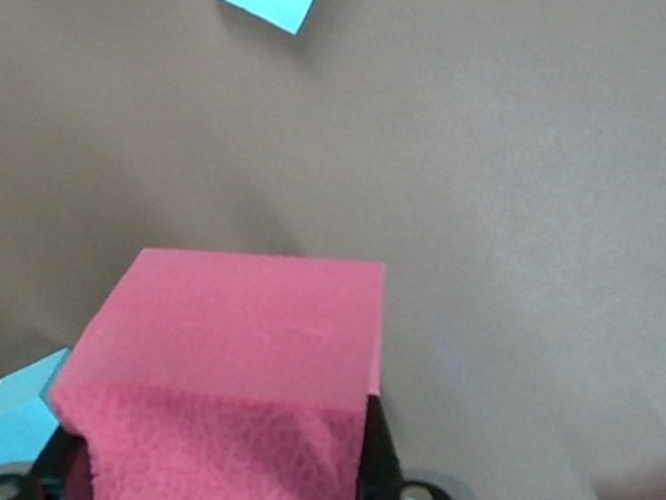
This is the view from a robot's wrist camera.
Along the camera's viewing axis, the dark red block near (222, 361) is 14 centimetres out.
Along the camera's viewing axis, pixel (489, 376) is 51 centimetres out.
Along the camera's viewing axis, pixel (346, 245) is 47 centimetres out.
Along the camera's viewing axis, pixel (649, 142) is 45 centimetres out.
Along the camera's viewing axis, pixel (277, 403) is 13 centimetres out.
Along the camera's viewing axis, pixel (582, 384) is 52 centimetres out.
